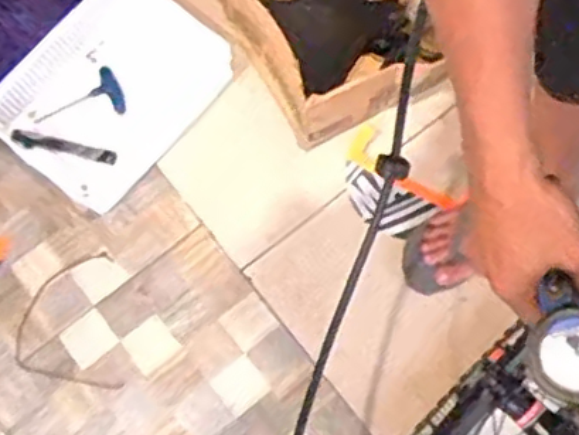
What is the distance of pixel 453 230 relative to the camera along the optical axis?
1150 mm

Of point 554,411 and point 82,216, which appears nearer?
point 554,411

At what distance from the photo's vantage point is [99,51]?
130.5cm

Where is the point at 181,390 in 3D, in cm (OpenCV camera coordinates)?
(-15.2, 24.7, 115.2)

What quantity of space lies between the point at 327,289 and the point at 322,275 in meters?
0.023

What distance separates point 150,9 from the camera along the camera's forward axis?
4.212ft

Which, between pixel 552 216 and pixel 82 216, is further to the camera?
pixel 82 216

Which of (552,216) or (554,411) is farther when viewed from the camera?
(554,411)

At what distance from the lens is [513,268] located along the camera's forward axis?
542 mm

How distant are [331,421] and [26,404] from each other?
1.451 ft

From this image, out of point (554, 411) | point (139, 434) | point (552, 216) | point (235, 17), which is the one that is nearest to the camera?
point (552, 216)

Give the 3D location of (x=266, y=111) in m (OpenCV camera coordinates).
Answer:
(-0.036, -0.173, 1.297)

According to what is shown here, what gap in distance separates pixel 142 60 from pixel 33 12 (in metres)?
0.177

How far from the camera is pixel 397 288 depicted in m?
1.167

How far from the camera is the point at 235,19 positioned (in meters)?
1.275

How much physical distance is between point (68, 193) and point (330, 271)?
42.6cm

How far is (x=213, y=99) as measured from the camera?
4.176 feet

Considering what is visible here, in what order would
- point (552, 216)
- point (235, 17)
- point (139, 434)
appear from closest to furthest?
point (552, 216), point (139, 434), point (235, 17)

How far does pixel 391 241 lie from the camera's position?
3.893 feet

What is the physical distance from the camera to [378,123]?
48.17 inches

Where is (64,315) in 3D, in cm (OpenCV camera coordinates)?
(-33.3, 14.5, 120.8)

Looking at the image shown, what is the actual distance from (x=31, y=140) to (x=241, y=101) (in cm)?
33.4

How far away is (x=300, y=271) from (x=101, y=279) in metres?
0.300
